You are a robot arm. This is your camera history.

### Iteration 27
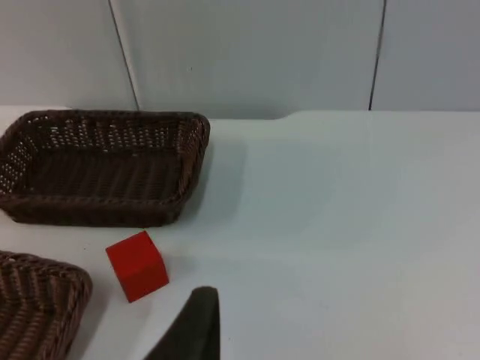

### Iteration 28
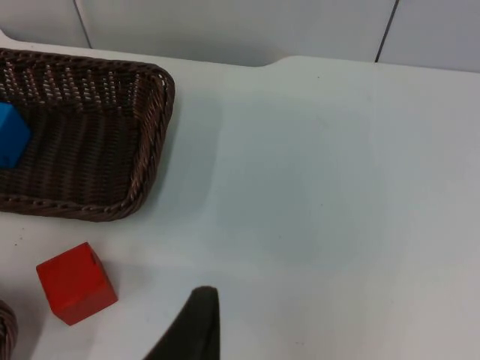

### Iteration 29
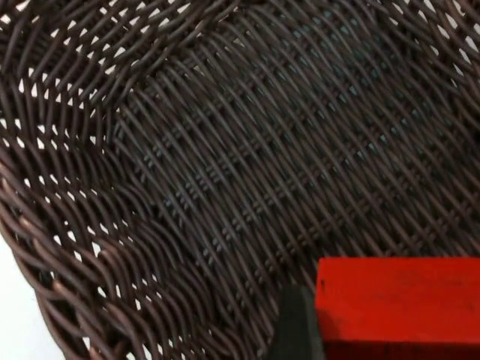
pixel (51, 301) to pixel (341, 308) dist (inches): 3
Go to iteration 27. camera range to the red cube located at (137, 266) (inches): 19
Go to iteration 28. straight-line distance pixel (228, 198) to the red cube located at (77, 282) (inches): 7
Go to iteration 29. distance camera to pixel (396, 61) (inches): 7
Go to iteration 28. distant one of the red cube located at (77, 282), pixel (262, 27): pixel (262, 27)
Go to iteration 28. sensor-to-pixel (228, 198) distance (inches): 20
